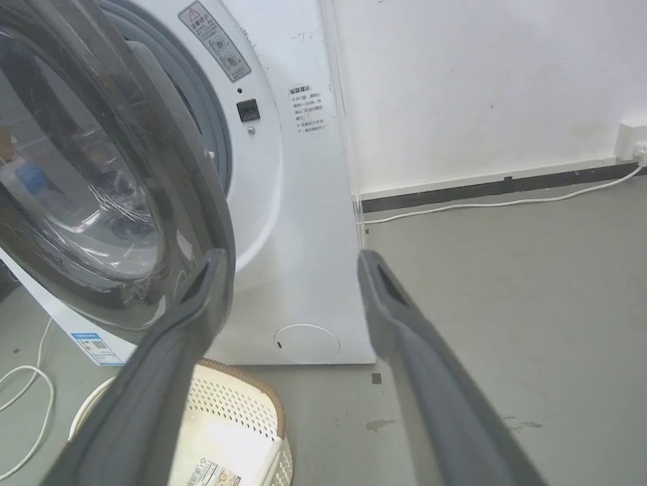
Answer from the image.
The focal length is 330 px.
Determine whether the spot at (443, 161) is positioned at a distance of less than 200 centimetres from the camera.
yes
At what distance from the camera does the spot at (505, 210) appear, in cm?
92.1 centimetres
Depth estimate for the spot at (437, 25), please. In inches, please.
29.3 inches
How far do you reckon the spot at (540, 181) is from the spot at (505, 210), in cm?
12.6 centimetres
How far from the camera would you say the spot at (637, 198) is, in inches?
33.5 inches
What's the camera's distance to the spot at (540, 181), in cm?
93.6 centimetres
